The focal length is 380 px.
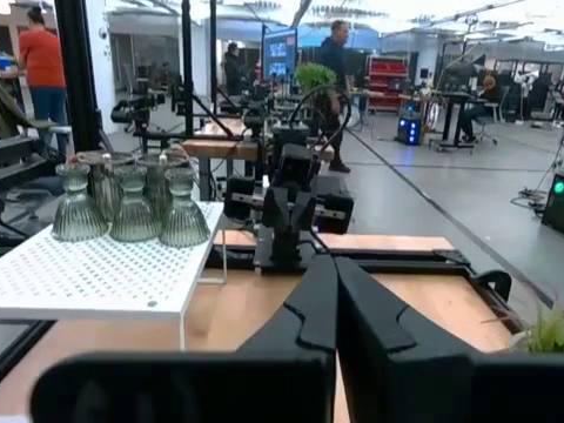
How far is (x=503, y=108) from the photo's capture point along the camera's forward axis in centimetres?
531.0

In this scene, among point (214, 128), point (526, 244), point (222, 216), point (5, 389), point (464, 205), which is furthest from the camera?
point (464, 205)

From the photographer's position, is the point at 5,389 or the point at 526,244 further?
the point at 526,244

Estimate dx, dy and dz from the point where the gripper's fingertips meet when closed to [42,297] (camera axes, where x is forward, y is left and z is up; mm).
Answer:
(270, 247, -66)

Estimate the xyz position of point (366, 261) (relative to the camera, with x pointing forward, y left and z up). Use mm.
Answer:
(771, -172, -102)

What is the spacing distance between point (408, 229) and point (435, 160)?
101.07 inches

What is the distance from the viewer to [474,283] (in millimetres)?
710

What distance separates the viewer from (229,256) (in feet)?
2.486

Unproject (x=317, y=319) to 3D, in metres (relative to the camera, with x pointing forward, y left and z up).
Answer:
(0.069, -0.007, -0.019)

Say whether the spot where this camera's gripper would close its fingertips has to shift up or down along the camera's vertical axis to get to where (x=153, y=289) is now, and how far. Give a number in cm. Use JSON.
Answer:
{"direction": "down", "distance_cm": 6.3}

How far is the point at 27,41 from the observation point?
3179 mm

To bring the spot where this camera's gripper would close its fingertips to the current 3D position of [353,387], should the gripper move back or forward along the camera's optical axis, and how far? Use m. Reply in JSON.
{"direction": "back", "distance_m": 0.028}

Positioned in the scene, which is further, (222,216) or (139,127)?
(139,127)

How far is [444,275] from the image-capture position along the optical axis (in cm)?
75.0

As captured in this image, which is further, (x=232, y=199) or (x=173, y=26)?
(x=173, y=26)

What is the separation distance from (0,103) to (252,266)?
218.0 cm

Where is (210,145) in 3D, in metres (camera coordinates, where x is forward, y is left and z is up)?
(1.891, 0.346, 0.326)

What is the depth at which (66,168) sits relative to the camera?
1.626ft

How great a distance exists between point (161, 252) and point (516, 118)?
6122 mm

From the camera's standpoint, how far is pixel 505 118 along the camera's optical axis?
5347 millimetres

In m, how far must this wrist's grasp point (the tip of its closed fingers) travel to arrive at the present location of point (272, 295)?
0.579

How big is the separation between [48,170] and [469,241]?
2877 millimetres

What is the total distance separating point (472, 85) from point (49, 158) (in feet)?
18.775

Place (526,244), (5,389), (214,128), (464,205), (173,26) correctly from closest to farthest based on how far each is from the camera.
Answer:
(5,389) < (214,128) < (526,244) < (464,205) < (173,26)

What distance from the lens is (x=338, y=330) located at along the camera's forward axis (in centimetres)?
8.5

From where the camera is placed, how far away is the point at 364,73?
5.534m

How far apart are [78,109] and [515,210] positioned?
3.979 metres
